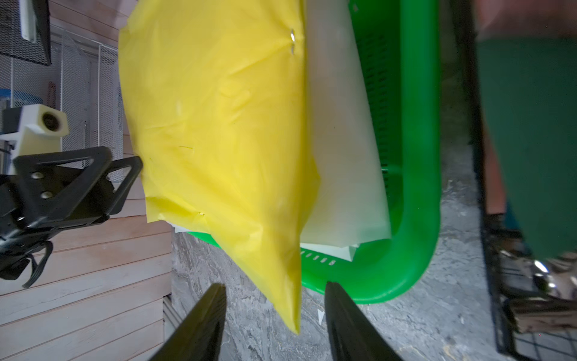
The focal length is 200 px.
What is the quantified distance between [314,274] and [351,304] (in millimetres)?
84

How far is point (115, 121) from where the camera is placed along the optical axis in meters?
0.548

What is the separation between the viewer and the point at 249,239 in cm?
12.2

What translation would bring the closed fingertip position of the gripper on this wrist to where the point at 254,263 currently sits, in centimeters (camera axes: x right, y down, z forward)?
(-1.6, -0.3, 2.8)

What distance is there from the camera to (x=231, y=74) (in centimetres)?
10.7

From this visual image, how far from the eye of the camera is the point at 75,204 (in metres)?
0.201

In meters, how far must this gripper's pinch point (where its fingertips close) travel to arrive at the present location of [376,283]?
0.066

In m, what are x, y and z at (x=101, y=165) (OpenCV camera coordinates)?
(-0.181, -0.012, 0.205)

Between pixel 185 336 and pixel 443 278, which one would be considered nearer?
pixel 185 336

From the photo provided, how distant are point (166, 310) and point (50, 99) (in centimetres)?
65.1

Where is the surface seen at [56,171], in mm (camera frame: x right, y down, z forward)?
(-222, -7, 200)

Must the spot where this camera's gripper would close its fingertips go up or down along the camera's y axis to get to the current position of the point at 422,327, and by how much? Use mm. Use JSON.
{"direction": "down", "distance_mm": 77}

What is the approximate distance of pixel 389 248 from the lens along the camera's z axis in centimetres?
12.5

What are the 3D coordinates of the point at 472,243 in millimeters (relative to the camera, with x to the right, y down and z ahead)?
(154, 48, 161)

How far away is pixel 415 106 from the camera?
111mm

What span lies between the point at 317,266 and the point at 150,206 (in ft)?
0.771

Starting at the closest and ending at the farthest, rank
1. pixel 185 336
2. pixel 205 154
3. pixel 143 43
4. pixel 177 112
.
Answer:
pixel 185 336 → pixel 205 154 → pixel 177 112 → pixel 143 43

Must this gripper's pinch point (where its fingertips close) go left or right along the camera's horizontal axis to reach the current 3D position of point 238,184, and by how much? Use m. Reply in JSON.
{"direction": "left", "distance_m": 0.025}

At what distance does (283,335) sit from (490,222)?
0.975 ft

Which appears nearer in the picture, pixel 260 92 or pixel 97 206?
pixel 260 92

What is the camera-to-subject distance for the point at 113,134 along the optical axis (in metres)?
0.546

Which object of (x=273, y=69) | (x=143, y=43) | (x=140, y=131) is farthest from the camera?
(x=140, y=131)

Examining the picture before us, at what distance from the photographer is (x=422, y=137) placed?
11.0cm

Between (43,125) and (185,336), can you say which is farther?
(43,125)

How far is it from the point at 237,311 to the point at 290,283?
0.360 meters

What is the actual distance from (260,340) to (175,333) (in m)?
0.365

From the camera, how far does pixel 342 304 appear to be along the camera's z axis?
76 millimetres
